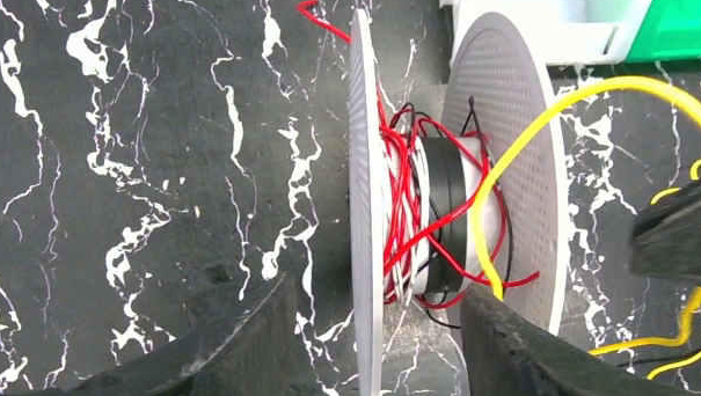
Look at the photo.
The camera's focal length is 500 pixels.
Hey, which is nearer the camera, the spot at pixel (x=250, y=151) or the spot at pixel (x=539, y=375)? spot at pixel (x=539, y=375)
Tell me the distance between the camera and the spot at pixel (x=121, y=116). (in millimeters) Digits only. 361
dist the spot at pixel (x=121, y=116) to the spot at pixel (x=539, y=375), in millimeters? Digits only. 352
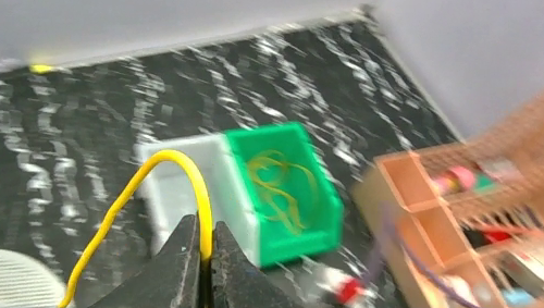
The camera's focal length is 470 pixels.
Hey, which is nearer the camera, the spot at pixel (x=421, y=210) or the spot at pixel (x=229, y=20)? spot at pixel (x=421, y=210)
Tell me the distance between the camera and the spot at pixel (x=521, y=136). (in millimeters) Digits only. 797
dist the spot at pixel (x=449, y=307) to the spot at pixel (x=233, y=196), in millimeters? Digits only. 322
